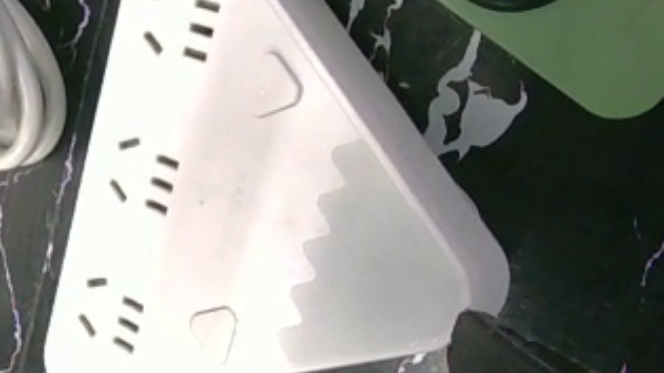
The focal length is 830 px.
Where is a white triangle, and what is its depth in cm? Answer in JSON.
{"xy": [268, 226], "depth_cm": 20.4}
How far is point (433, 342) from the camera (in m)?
0.186
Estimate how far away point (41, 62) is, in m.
0.250
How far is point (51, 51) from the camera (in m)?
0.268
